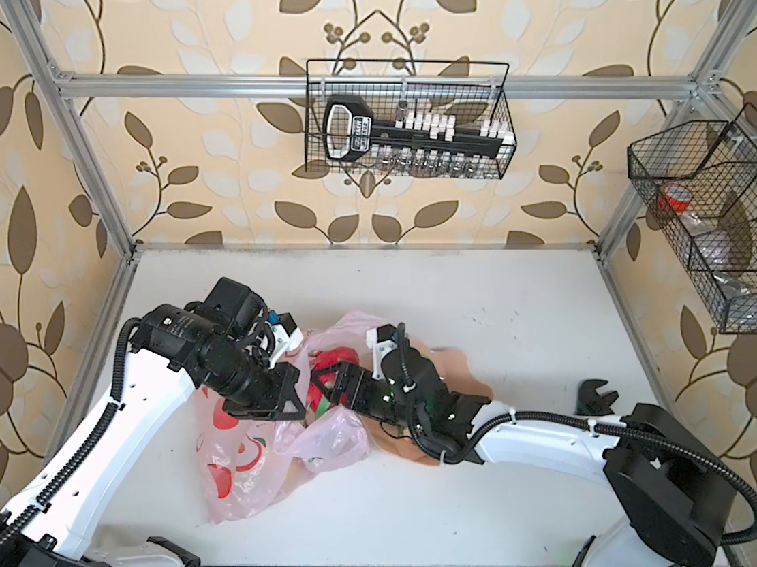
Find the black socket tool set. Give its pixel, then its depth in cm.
(412, 143), 85.9 cm
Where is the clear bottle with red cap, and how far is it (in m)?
(677, 201), 0.820 m
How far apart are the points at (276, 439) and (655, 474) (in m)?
0.433
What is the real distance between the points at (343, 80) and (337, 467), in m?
0.678
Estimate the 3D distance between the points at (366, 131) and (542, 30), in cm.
35.7
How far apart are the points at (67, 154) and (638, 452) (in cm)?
109.4
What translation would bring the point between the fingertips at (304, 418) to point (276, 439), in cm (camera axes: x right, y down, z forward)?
-3.6, 2.2, -2.6
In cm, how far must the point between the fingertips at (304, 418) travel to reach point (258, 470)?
12.2
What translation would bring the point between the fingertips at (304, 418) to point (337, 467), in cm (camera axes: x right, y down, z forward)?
4.7, 9.3, 6.9
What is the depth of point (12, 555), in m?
0.377
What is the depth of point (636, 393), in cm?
97.9
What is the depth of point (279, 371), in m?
0.635
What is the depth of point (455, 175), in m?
0.903
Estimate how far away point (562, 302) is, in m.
1.127
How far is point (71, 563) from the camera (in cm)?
39.5
